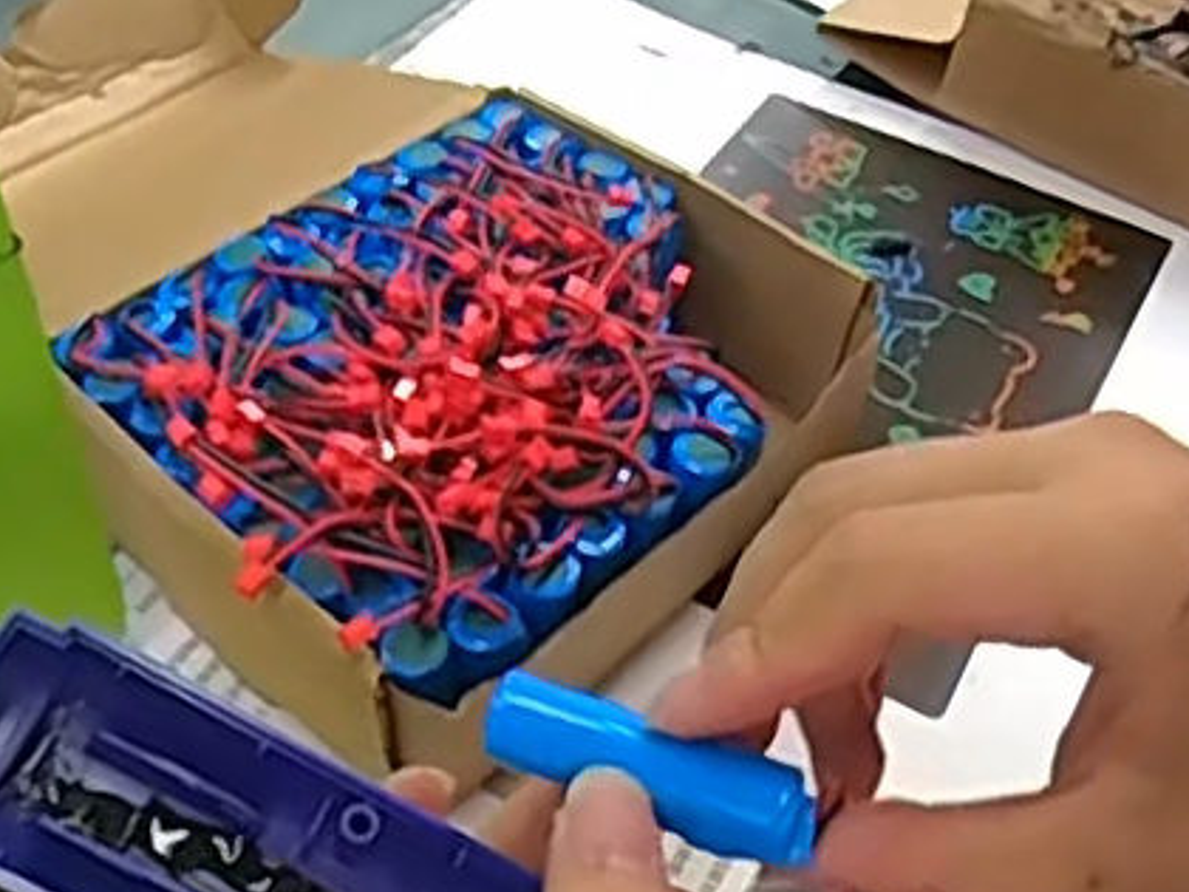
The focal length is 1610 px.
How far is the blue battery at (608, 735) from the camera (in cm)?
25.5
